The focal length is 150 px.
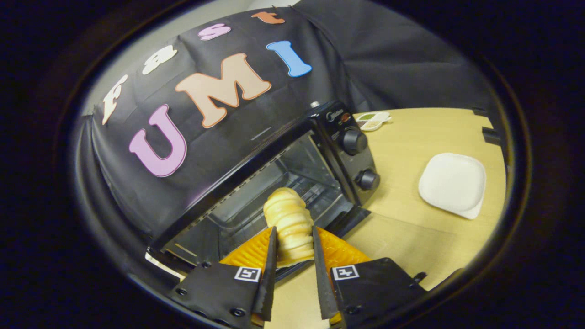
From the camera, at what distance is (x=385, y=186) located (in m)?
0.267

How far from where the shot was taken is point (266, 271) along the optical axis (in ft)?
0.222

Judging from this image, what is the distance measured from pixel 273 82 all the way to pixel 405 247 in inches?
30.25

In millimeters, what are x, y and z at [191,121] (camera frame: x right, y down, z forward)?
(-435, -236, 477)

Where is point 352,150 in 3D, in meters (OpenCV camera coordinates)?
(0.072, -0.030, 0.180)

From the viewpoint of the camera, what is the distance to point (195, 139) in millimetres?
511

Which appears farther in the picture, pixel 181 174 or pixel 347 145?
pixel 181 174

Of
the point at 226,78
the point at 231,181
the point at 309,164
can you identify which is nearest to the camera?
the point at 231,181

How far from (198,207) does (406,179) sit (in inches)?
13.54

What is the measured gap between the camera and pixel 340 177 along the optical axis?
0.202m

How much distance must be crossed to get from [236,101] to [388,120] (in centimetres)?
62.5

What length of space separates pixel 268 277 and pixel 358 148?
0.179 metres

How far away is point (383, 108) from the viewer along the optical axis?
767 millimetres

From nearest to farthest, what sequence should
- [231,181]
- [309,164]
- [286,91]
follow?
1. [231,181]
2. [309,164]
3. [286,91]

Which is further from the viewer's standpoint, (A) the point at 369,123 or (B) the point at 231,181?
(A) the point at 369,123

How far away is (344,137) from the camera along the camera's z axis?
17.8cm

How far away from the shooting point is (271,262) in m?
0.079

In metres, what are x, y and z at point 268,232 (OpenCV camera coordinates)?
(-0.025, 0.067, 0.129)

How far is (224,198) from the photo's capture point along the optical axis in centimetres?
13.6

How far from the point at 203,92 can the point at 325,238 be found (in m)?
0.689

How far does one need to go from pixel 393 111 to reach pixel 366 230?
2.050 feet

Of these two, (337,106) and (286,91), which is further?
(286,91)

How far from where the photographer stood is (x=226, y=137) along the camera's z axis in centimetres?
56.5
